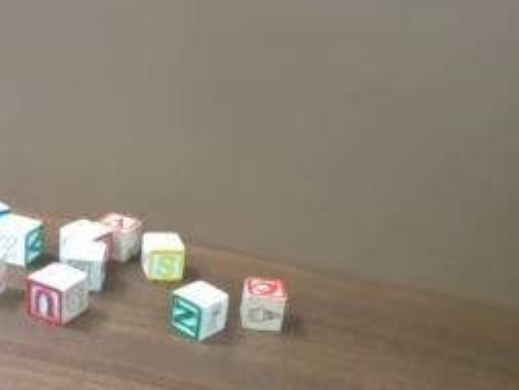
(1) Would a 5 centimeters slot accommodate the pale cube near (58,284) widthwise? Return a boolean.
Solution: true
